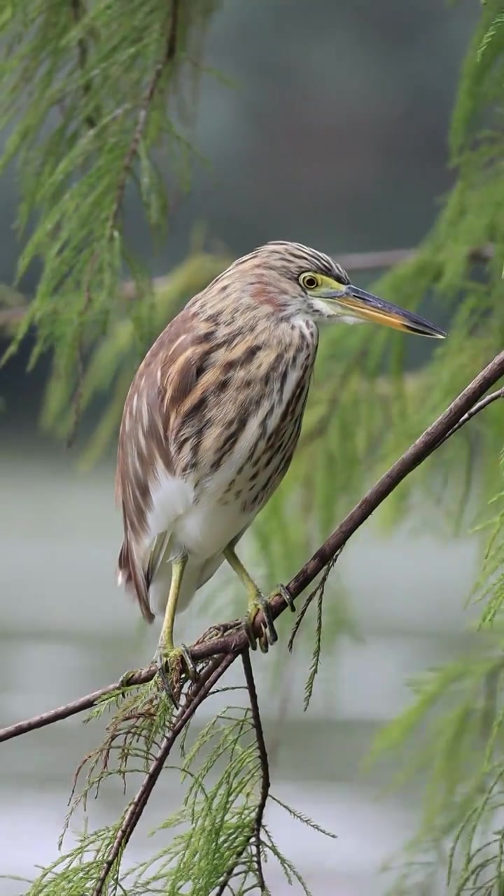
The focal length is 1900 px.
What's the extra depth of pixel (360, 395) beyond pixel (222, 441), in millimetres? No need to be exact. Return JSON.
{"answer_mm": 372}
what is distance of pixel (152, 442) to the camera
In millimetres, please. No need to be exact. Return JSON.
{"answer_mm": 1132}
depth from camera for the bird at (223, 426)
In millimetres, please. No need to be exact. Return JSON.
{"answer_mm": 1088}
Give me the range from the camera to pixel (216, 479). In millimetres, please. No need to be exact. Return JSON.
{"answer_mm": 1108}
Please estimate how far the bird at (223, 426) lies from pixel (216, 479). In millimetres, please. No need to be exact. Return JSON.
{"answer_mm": 37}
